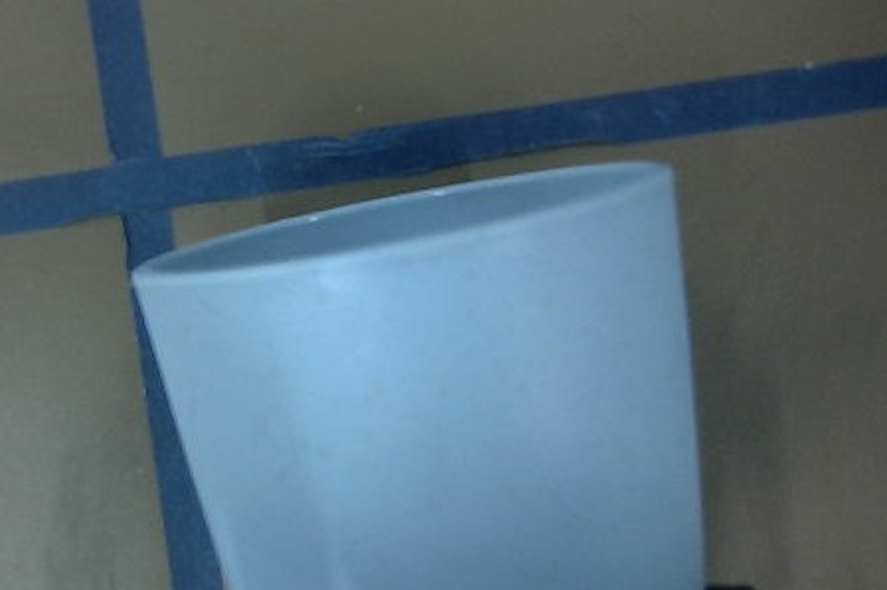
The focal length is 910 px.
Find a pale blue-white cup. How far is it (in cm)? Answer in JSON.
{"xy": [429, 387], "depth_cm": 12.4}
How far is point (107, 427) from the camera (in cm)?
18.0
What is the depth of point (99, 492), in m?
0.181
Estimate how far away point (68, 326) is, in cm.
17.9
